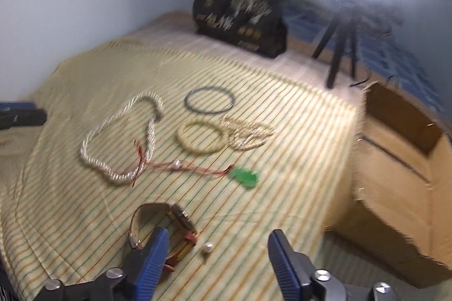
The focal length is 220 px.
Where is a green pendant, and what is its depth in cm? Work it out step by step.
Pixel: (246, 177)
Edges: (231, 169), (256, 183)
Span in pixels = √((256 − 231)² + (183 − 169)²) = 29 px
Physical span ≈ 3.0 cm
Depth = focal length × physical span ÷ span in pixels = 220 × 3.0 ÷ 29 = 22.8 cm
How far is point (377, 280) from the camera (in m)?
0.16
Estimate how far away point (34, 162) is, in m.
0.24
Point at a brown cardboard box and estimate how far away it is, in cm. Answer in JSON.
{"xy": [397, 203], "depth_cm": 20.0}
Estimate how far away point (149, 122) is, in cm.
27.4
